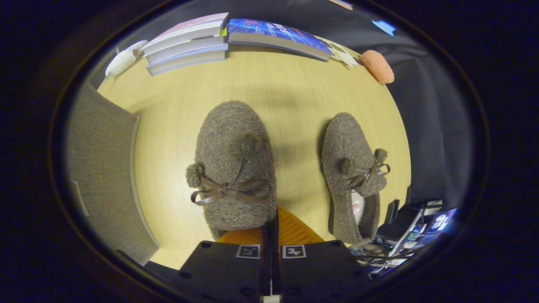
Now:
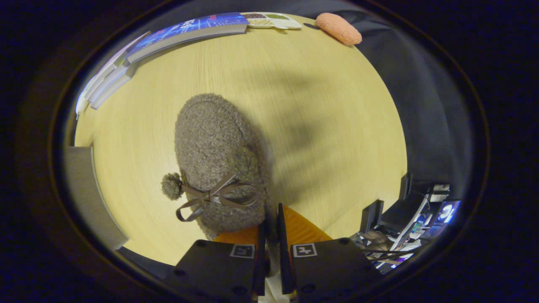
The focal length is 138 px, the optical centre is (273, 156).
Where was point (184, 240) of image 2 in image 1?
hidden
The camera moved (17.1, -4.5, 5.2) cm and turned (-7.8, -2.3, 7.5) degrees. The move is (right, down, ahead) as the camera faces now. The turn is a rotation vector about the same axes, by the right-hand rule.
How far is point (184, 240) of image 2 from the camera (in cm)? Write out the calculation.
In image 1: hidden, so can't triangulate
Depth by eye: about 13.9 cm
